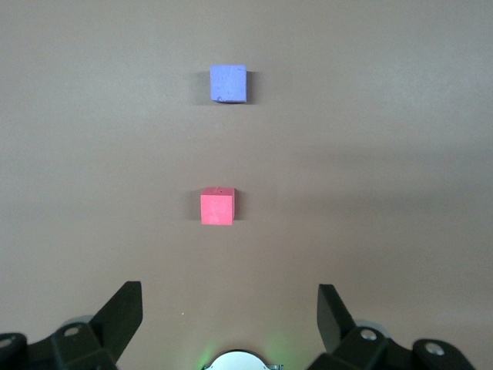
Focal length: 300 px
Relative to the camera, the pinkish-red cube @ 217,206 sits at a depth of 0.569 meters.
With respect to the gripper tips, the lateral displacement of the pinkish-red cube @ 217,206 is 0.050 meters to the left.
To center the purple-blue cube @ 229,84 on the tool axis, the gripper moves 0.025 meters to the left and 0.211 meters up.
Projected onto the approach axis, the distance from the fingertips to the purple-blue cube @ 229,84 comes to 0.375 meters.
